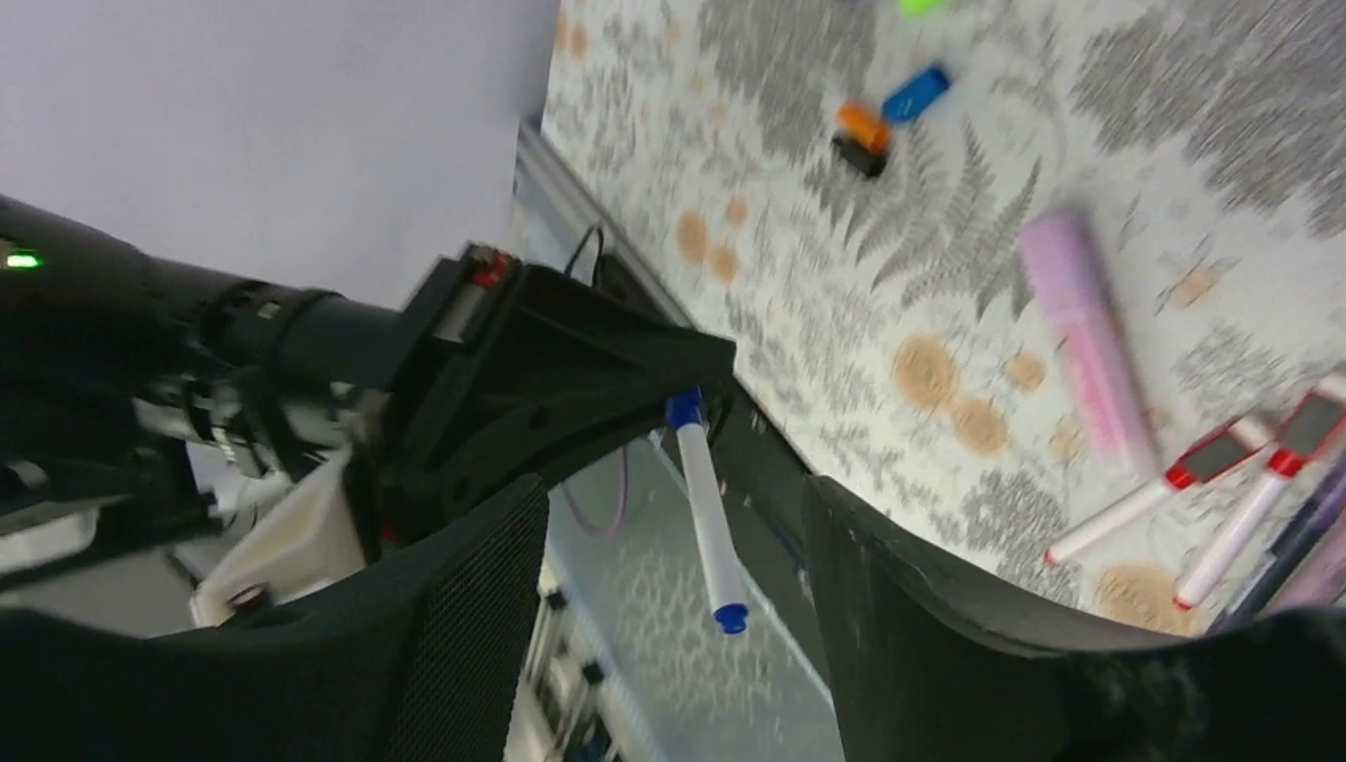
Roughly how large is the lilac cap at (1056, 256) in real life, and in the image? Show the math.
Actual size ≈ 4.2 cm
Edge pixels: (1042, 217), (1076, 313)
Apparent size = √((1076 − 1042)² + (313 − 217)²) = 102 px
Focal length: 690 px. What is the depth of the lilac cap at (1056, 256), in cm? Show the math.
Distance from the camera = focal length × actual size ÷ apparent size = 690 × 4.2 ÷ 102 = 28.4 cm
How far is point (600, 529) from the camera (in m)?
0.762
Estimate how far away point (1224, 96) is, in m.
0.241
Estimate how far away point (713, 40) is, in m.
0.450
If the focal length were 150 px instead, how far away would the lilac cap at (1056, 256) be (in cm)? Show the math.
Distance from the camera = focal length × actual size ÷ apparent size = 150 × 4.2 ÷ 102 = 6.2 cm
